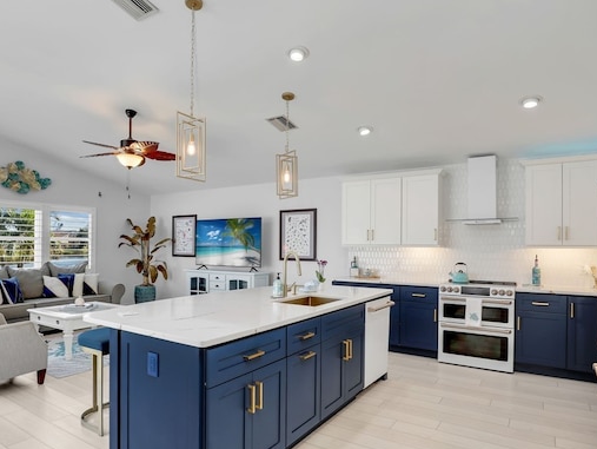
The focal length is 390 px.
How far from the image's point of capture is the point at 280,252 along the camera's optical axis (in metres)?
6.80

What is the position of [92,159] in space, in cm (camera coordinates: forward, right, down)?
(689, -363, -113)

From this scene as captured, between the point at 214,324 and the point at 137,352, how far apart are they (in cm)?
45

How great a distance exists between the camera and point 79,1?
3.10 metres

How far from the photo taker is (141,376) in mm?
2138

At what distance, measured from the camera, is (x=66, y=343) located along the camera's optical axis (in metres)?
4.54

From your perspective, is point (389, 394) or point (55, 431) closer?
point (55, 431)

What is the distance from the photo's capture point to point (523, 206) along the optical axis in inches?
194

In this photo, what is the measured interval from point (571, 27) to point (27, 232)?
779 centimetres

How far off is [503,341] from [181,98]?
4538 millimetres

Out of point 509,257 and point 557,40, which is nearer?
point 557,40

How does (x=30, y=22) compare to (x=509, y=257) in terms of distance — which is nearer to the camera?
(x=30, y=22)

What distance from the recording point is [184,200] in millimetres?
8120

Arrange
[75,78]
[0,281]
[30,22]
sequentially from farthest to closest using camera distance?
[0,281]
[75,78]
[30,22]

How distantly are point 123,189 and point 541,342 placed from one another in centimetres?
764

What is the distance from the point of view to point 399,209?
5.33m

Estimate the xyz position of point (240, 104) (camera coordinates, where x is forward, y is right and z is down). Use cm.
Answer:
(445, -65, -135)

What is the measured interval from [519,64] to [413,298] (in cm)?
285

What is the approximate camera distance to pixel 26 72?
435 centimetres

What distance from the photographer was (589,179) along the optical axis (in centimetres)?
433

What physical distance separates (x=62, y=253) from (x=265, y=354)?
6413mm

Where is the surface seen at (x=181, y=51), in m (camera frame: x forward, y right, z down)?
(3.55, -1.05, -1.55)

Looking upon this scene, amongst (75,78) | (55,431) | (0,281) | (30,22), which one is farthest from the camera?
(0,281)
